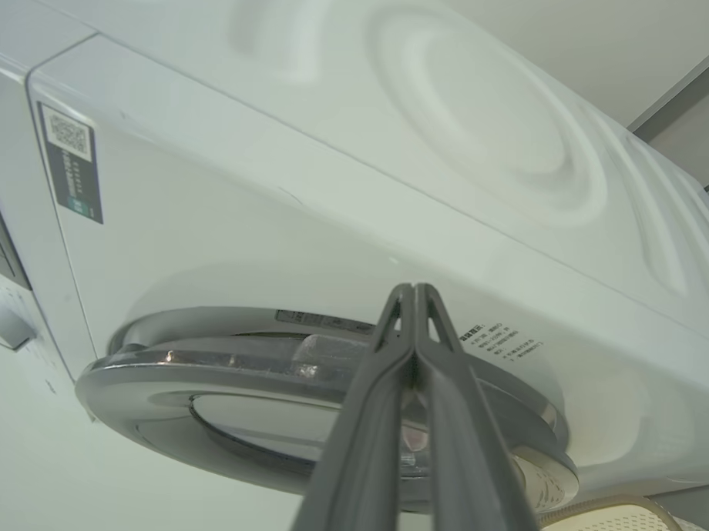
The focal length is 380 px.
the spot at pixel (438,225) vs the spot at pixel (671,310) nearer = the spot at pixel (438,225)
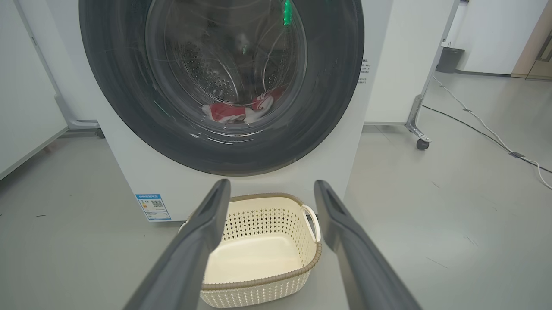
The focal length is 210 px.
the spot at pixel (287,49) vs the spot at pixel (156,207) nearer = the spot at pixel (287,49)
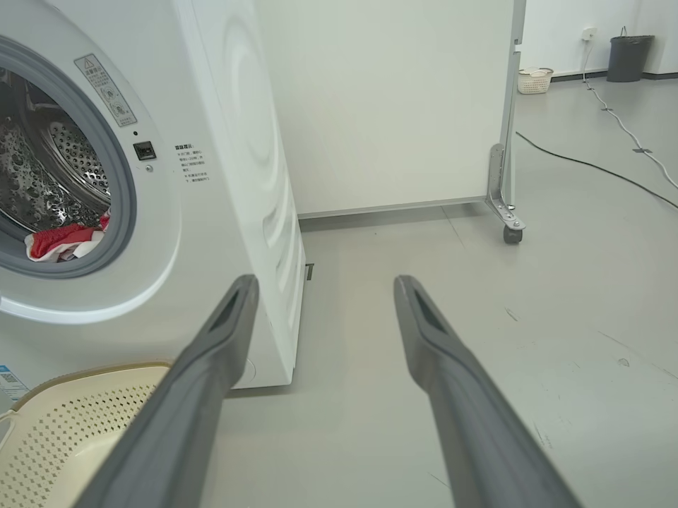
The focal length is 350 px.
the spot at pixel (88,31) vs the spot at pixel (109,370) nearer = the spot at pixel (88,31)
